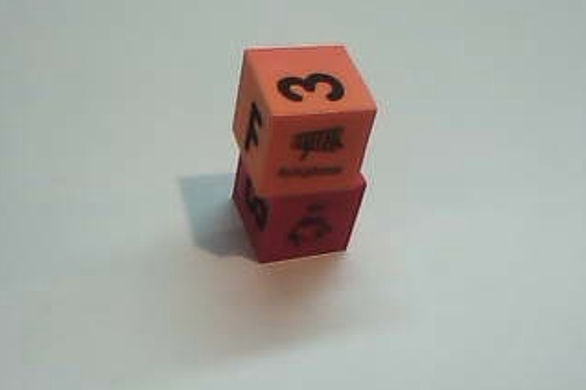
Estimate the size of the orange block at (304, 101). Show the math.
Actual span ~ 6.9 cm
Endpoints: (304, 46), (304, 192)
Span in the image = 192 - 46 = 146 px
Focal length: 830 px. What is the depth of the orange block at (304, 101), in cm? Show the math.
Distance = focal length * actual span / span in the image = 830 * 6.9 / 146 = 39.2 cm
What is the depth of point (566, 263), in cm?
46.2
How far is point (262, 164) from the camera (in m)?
0.383
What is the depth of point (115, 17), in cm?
57.1
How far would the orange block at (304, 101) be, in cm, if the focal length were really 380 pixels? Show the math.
Distance = focal length * actual span / span in the image = 380 * 6.9 / 146 = 18.0 cm
